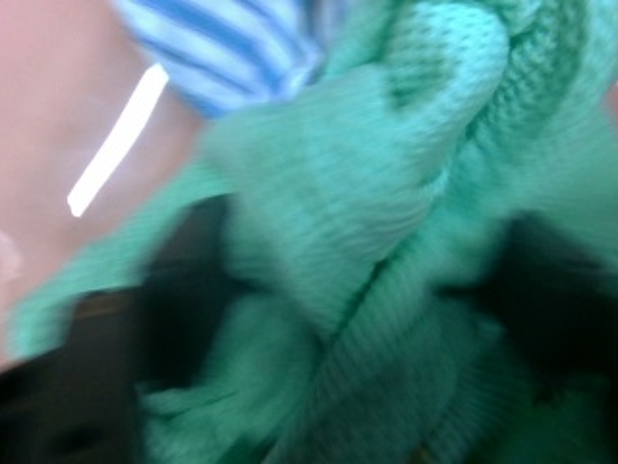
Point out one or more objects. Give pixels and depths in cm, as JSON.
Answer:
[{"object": "striped cloth", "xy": [226, 43], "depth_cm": 8.6}, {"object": "green cloth", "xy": [379, 194], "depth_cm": 8.0}]

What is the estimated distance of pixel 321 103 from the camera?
0.268ft

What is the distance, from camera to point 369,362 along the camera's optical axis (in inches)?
3.31

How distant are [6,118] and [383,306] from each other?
105mm

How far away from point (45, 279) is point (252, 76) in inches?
3.20

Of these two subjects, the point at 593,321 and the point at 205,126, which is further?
the point at 205,126

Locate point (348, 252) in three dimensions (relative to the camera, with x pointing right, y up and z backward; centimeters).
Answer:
(0.8, -0.4, -8.3)

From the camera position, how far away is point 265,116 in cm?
8.4

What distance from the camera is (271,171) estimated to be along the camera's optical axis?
0.274 feet

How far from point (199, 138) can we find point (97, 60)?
0.112 feet

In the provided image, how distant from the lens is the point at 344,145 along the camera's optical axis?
0.080 m

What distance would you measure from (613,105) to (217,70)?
9.1cm

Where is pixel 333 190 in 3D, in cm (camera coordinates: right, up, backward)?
(0.5, 0.8, -8.0)

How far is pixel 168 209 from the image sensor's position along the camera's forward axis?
9.1 centimetres

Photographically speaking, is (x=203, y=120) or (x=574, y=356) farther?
(x=203, y=120)

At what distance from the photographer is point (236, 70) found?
0.087 metres

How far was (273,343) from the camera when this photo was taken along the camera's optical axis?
88mm
